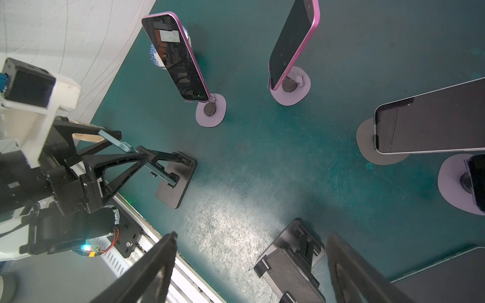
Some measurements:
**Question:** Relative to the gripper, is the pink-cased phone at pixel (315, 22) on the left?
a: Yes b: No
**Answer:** b: No

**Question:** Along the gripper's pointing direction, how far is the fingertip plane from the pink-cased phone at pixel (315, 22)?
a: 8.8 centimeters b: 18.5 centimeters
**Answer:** b: 18.5 centimeters

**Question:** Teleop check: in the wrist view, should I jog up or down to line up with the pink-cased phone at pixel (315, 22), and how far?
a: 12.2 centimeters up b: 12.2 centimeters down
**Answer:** a: 12.2 centimeters up

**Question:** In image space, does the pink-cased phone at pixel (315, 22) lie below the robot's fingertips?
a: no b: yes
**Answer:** a: no

